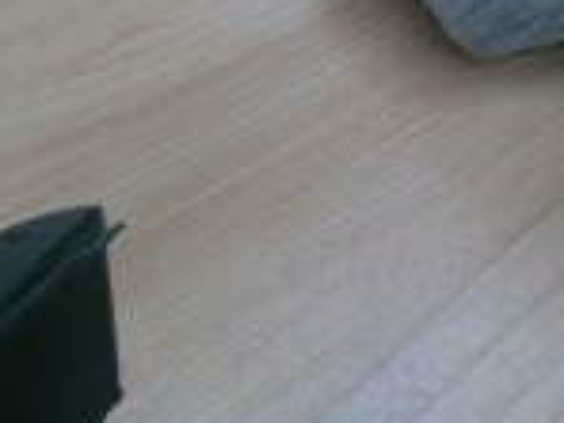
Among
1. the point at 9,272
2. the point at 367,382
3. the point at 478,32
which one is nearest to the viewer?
the point at 9,272

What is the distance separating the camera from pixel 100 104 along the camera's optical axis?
19.4cm

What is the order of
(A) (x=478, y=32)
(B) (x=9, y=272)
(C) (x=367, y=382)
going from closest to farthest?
(B) (x=9, y=272) → (C) (x=367, y=382) → (A) (x=478, y=32)

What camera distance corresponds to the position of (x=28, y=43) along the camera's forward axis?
0.205m

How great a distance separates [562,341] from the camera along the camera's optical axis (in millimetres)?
157

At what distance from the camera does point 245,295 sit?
0.167 meters

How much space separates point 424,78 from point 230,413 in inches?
3.52

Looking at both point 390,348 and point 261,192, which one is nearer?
point 390,348

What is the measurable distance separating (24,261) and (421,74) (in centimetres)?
12.9

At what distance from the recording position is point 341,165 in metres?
0.181

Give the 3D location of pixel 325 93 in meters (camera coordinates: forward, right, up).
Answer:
(0.191, 0.011, 0.027)

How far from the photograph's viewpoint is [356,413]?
0.153 meters

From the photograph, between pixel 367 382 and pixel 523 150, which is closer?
pixel 367 382

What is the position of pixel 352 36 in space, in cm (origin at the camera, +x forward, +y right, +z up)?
(20.0, 1.7, 4.3)

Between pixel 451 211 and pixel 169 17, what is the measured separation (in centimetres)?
8.6

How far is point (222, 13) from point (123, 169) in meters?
0.050

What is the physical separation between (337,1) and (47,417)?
5.81 inches

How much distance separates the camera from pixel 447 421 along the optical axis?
15.1 centimetres

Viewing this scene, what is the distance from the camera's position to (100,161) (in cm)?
18.5

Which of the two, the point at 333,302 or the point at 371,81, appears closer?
the point at 333,302

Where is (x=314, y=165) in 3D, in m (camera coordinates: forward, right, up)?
(0.181, 0.007, 0.010)

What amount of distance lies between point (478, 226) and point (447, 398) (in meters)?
0.038

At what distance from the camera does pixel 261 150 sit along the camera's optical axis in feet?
0.605
